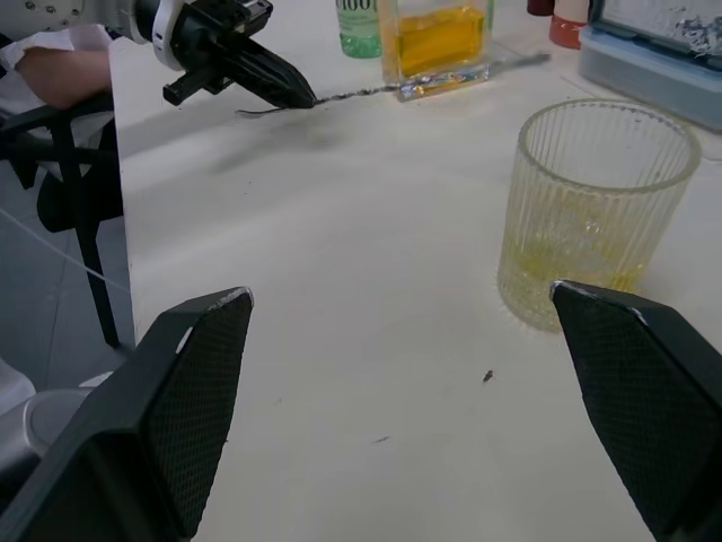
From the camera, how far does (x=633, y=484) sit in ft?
0.247

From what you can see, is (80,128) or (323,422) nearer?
(323,422)

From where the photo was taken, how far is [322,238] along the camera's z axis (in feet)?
0.946

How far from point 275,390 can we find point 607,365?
168 millimetres

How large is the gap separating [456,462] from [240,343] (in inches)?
5.19

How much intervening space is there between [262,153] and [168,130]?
111 mm

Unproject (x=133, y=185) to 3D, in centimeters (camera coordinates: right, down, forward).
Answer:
(-18.2, -6.5, 35.1)

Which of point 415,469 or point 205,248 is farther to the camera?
point 205,248

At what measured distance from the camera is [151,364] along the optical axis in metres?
0.064

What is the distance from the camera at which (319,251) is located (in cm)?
28.1

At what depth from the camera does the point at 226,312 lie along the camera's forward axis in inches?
3.40

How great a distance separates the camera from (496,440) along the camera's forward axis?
0.192 metres

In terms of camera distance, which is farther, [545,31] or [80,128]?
[80,128]

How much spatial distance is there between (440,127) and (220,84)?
7.11 inches

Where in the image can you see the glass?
(593, 215)

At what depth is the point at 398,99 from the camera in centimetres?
40.1

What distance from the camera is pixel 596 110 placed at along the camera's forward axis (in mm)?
201

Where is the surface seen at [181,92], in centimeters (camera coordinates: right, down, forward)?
(-13.0, -12.7, 31.8)
